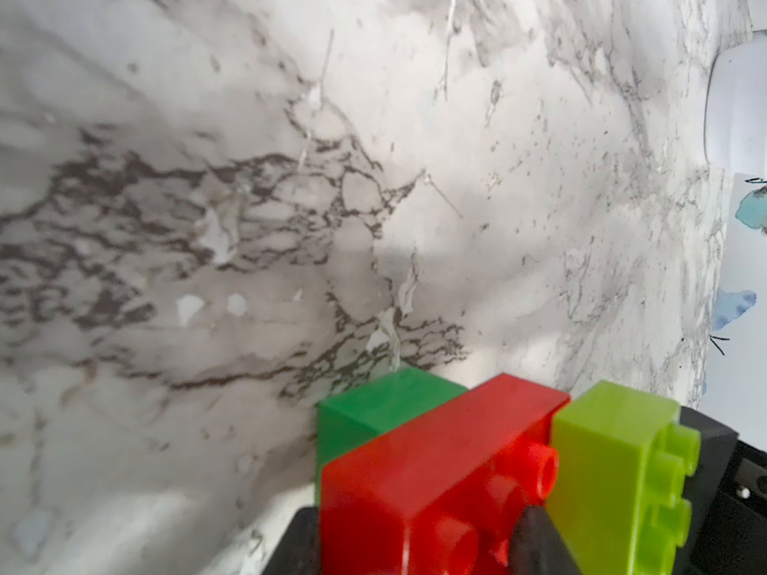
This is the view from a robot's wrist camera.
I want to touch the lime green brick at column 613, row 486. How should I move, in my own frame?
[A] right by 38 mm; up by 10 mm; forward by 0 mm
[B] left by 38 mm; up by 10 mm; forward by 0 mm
A

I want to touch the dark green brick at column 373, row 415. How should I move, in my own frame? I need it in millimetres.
Left by 7 mm; up by 13 mm; forward by 14 mm.

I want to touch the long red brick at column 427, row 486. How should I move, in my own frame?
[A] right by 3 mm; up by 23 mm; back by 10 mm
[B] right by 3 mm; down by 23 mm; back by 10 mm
A

